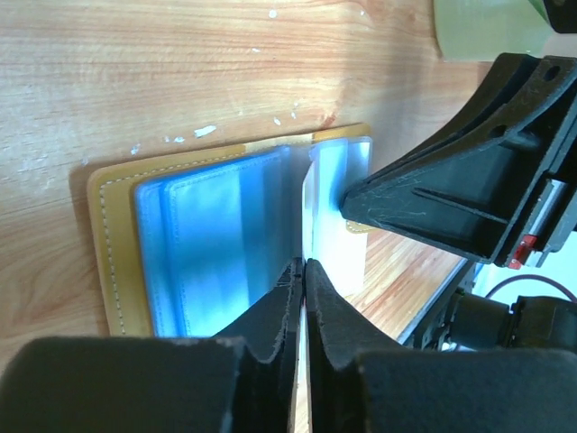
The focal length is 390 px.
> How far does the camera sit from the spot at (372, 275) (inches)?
I'd say 11 in.
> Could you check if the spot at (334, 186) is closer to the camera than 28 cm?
yes
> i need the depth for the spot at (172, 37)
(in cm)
12 cm, roughly.
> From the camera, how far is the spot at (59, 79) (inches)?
Estimated at 4 in.
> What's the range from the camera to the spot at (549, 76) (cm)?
The spot at (549, 76) sits about 17 cm away.
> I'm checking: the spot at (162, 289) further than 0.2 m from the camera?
no
